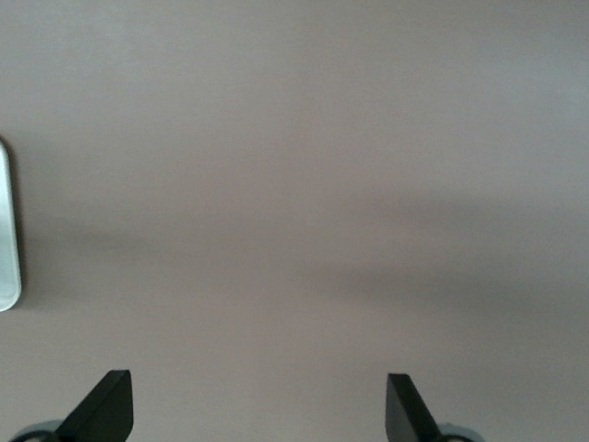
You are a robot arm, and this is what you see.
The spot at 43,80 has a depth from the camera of 459 mm.
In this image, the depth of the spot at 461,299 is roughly 513 mm.
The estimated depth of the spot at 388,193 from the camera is 482 mm.
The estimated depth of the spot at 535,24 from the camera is 436 mm.
